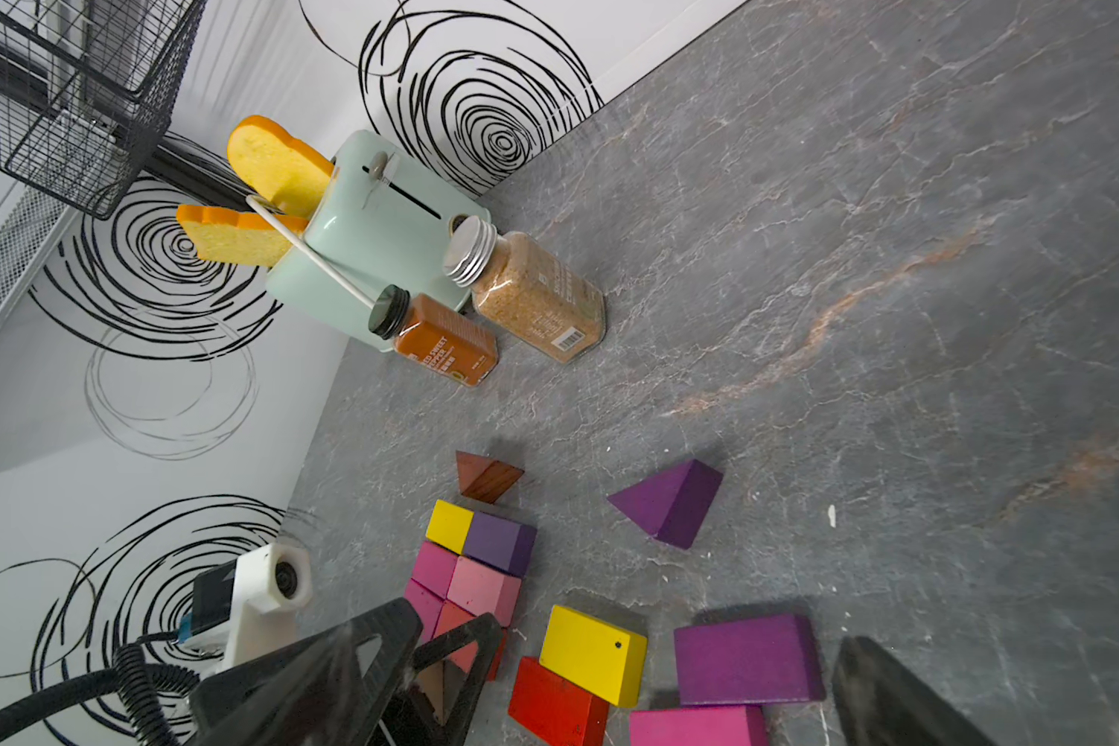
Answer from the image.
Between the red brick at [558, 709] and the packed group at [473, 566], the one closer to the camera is the red brick.
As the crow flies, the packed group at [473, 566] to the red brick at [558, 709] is 12.1 cm.
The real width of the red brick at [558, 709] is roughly 3.2 cm.
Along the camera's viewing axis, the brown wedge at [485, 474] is 36.4 cm out.
